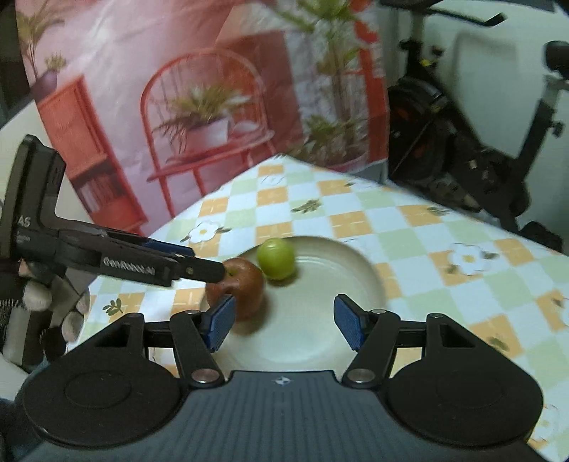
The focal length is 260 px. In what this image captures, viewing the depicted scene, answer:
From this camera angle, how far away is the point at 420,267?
0.28 metres

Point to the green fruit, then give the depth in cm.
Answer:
(276,258), 27.9 cm

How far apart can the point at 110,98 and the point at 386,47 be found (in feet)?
4.07

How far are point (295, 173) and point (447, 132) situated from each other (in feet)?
2.37

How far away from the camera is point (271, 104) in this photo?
0.80m

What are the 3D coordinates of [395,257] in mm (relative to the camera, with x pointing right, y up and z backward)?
(135, -28, -298)

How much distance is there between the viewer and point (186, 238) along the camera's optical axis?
0.41m

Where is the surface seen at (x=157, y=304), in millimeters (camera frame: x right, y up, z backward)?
(-163, -92, -311)

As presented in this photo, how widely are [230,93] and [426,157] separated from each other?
80.2 centimetres

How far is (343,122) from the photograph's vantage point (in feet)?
3.01

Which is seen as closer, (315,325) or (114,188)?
(315,325)

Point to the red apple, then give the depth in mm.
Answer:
(242,288), 244 mm

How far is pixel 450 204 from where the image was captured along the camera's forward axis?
1.04 metres

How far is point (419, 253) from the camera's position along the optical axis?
293 mm

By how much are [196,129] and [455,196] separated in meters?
1.10

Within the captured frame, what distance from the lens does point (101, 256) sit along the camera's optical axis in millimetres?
119

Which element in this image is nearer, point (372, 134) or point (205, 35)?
point (205, 35)

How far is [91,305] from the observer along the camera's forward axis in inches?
12.93

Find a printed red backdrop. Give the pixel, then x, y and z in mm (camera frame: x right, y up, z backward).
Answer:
(199, 117), at (-259, 363, -745)

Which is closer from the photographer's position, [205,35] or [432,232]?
[432,232]
